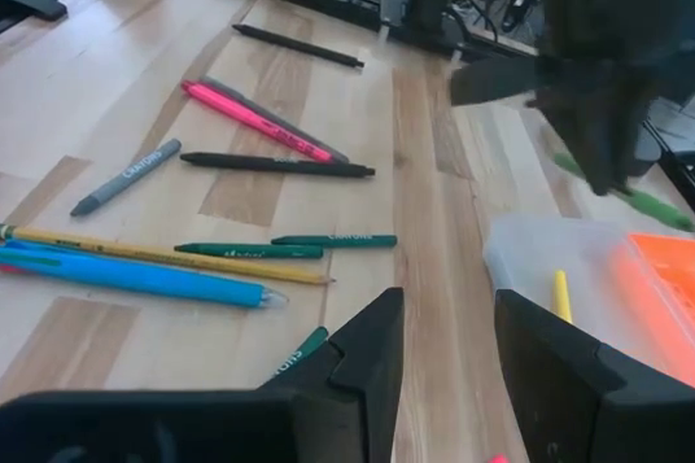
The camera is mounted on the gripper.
1. If the green crayon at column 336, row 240 were moved farther out on its current side of the gripper, which way would it go in the image, left or right?
(A) left (B) right
(A) left
2. Reading the photo row by row from the bottom, which of the pink pen at column 197, row 88 or the green crayon would you reach first?
(A) the pink pen (B) the green crayon
(B) the green crayon
3. If the photo were rotated 90 degrees counterclockwise, would the green crayon appear below or above the pink pen at column 197, row 88?
(A) below (B) above
(B) above
